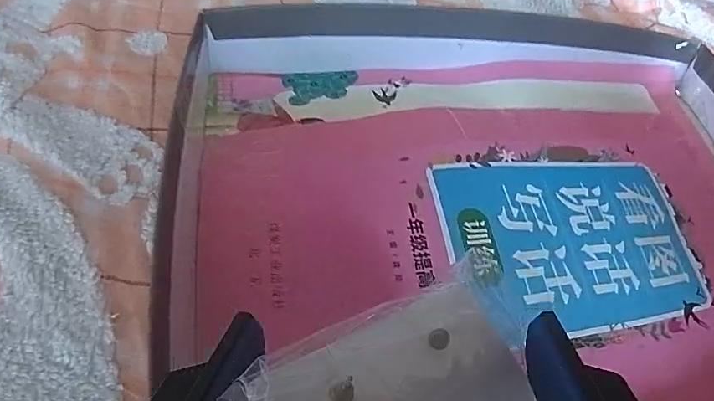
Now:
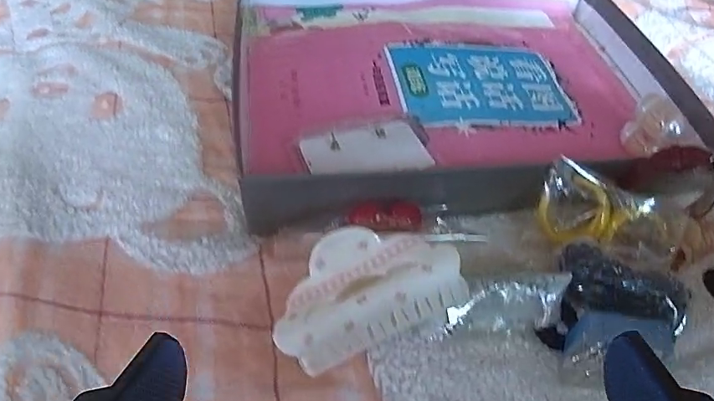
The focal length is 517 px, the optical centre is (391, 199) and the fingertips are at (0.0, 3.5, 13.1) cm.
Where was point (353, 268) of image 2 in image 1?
out of view
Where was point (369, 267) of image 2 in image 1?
out of view
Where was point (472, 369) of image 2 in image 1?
out of view
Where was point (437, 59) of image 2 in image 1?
[512, 198]
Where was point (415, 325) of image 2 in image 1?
out of view
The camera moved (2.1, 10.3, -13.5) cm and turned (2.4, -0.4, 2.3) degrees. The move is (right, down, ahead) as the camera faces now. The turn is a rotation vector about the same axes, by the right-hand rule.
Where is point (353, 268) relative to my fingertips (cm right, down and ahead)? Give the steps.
In image 1: out of view, so can't triangulate
Depth by eye ≈ 20.3 cm
Right of the camera = (x - centre x) * depth / focal length = (353 - 391) * 20.3 / 517 = -1.5 cm
Down from the camera = (y - centre y) * depth / focal length = (268 - 199) * 20.3 / 517 = 2.7 cm
Offset = (right, down, depth) - fingertips = (-1.5, 2.7, 20.3) - (0.0, 3.5, 13.1) = (-1.5, -0.8, 7.2) cm
Would the fingertips close on that exact spot? no
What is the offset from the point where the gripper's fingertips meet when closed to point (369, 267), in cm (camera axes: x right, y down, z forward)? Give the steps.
In image 1: out of view, so can't triangulate
Depth by eye ≈ 20.2 cm
Right of the camera = (x - centre x) * depth / focal length = (369 - 391) * 20.2 / 517 = -0.9 cm
Down from the camera = (y - centre y) * depth / focal length = (267 - 199) * 20.2 / 517 = 2.7 cm
Offset = (right, down, depth) - fingertips = (-0.9, 2.7, 20.2) - (0.0, 3.5, 13.1) = (-0.9, -0.8, 7.1) cm
Would the fingertips close on that exact spot? no
